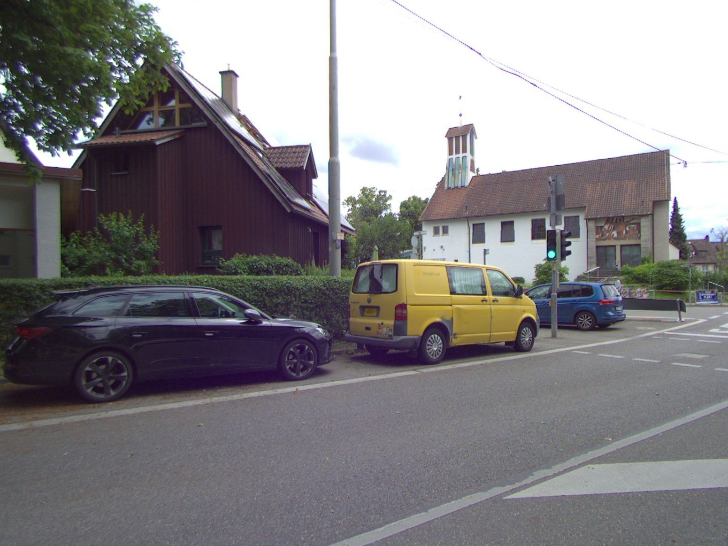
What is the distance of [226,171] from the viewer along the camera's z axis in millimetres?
16036

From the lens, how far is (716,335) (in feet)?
41.4

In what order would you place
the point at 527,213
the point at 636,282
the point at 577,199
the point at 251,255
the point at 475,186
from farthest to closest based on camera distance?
1. the point at 475,186
2. the point at 527,213
3. the point at 577,199
4. the point at 636,282
5. the point at 251,255

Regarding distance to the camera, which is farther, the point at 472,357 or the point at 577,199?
the point at 577,199

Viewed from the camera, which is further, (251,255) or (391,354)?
(251,255)

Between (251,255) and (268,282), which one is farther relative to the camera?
(251,255)

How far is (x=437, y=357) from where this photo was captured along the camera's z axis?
9027 mm

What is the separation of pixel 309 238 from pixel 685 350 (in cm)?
1301

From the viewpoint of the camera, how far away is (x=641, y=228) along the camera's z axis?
4213cm

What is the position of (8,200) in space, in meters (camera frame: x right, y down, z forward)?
(-9.06, -1.77, 11.77)

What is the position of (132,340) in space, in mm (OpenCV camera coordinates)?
(-2965, 835, 5899)

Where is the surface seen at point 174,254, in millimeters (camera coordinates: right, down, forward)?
(-6567, -628, 16044)

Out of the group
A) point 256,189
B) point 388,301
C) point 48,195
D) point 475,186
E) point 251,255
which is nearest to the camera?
point 388,301

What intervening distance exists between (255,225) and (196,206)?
90.2 inches

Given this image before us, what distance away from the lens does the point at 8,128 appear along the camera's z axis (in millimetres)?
7184

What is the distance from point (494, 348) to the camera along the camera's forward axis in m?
10.5

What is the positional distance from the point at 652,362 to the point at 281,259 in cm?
1056

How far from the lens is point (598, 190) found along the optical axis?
153ft

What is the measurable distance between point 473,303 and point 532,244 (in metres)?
43.1

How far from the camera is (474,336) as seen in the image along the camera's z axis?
9.65 m

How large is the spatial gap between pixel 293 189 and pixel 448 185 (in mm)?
43024

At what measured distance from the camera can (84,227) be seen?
15493 mm

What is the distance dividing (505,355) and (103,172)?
13.9 m
